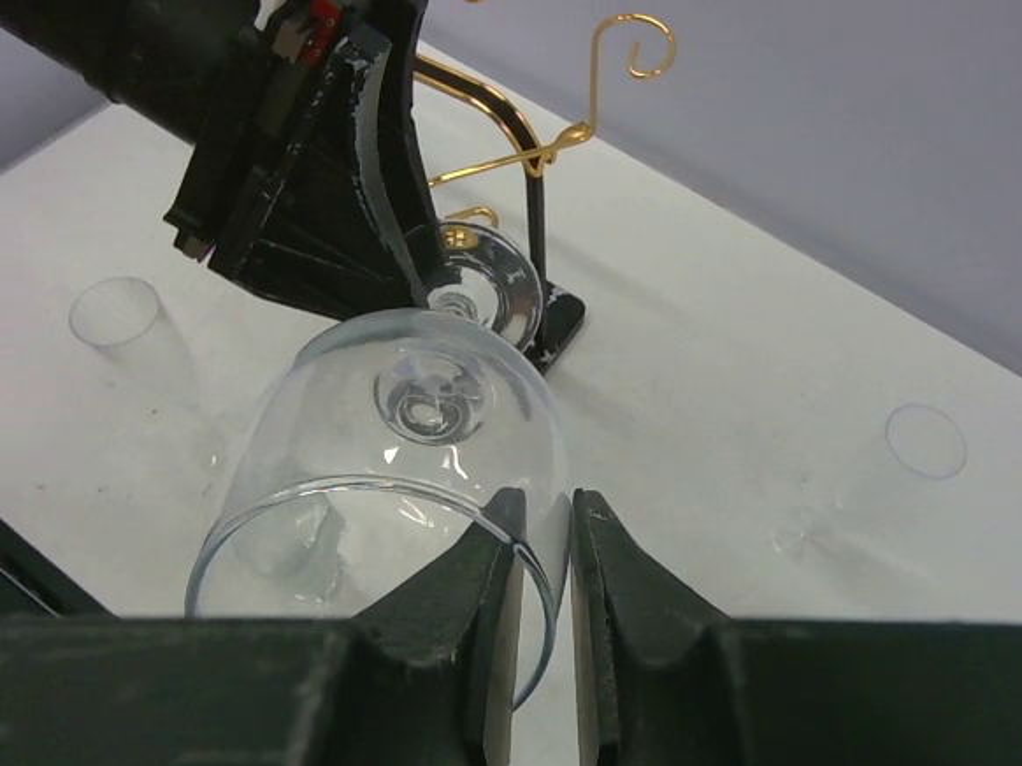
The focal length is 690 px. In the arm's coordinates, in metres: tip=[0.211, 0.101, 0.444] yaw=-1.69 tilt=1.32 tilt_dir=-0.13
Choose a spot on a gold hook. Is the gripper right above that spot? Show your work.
Gold hook: at (575, 132)
Where the gripper would land: (516, 687)
Offset right in the image: about 0.022 m
Offset up in the image: about 0.294 m
Image right, in the arm's axes = (cos(yaw), sin(yaw)) = (cos(-1.69), sin(-1.69)) = (-0.119, -0.993)
Image up, in the arm's axes = (-sin(yaw), cos(yaw)) = (0.993, -0.119)
Move = offset right * image right + offset up * image up = 0.022 * (-0.119, -0.993) + 0.294 * (0.993, -0.119) = (0.289, -0.057) m
New position = tip + move = (0.211, 0.101) + (0.289, -0.057) = (0.500, 0.044) m
Length of the move = sqrt(0.289^2 + (-0.057)^2) = 0.295 m
Lined up (within 0.02 m)? 0.295 >= 0.02, so no
